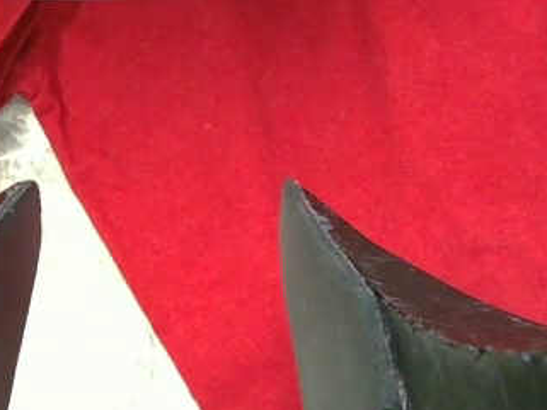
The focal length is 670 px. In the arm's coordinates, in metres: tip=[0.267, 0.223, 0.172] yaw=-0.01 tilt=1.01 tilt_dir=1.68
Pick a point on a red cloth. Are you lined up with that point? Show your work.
Red cloth: pixel (479, 65)
Spot straight below the gripper: (236, 202)
Offset right in the image ≈ 0.106 m
Offset up in the image ≈ 0.059 m
Image right, in the arm's axes = (cos(yaw), sin(yaw)) = (cos(-0.01), sin(-0.01)) = (1.000, -0.010)
Image up, in the arm's axes = (-sin(yaw), cos(yaw)) = (0.010, 1.000)
Move = offset right × image right + offset up × image up = 0.106 × (1.000, -0.010) + 0.059 × (0.010, 1.000) = (0.107, 0.058) m
Target = tip + move = (0.267, 0.223) + (0.107, 0.058) = (0.374, 0.281) m
Length of the move = √(0.107² + 0.058²) = 0.122 m
Lined up (within 0.02 m)? 0.122 ≥ 0.02, so no
